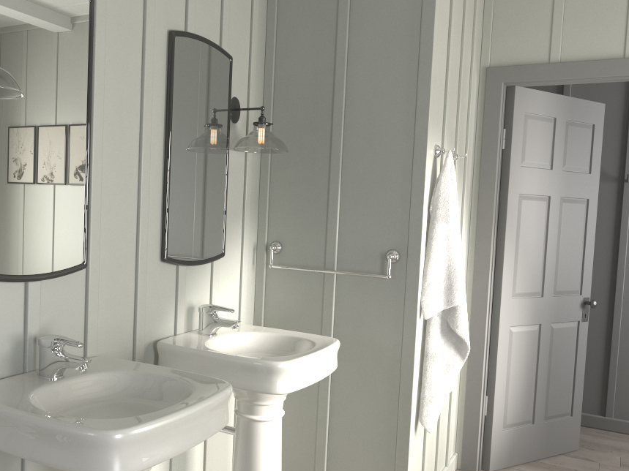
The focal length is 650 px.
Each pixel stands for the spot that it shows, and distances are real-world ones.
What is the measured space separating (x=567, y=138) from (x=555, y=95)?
10.4 inches

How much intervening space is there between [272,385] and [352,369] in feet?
2.59

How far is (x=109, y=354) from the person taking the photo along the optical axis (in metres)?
2.09

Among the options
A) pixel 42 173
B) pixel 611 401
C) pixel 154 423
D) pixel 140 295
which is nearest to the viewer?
pixel 154 423

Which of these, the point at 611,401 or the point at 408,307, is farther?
the point at 611,401

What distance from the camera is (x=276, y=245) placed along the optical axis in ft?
9.65

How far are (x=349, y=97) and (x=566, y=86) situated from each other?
2.45 metres

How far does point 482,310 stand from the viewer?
3.59 metres

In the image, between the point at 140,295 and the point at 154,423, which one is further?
the point at 140,295

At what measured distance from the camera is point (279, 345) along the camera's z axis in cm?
259

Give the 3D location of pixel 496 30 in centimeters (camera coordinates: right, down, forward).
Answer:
(95, -108, 357)

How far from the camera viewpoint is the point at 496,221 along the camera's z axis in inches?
142

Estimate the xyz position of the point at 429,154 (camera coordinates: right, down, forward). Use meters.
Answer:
(0.46, -0.33, 2.71)

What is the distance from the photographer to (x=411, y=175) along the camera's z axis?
2.71 m

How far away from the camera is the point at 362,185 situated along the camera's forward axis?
2.79m

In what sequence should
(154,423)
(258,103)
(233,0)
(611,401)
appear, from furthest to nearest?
(611,401) > (258,103) > (233,0) > (154,423)

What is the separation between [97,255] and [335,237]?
1141 millimetres

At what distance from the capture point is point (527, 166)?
3682 millimetres

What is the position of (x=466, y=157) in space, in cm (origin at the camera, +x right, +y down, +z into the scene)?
(76, -39, 339)

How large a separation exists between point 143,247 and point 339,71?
119 centimetres

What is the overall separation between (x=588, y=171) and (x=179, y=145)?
8.74ft

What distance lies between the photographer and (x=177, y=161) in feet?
7.74

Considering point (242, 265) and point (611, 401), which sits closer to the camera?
point (242, 265)
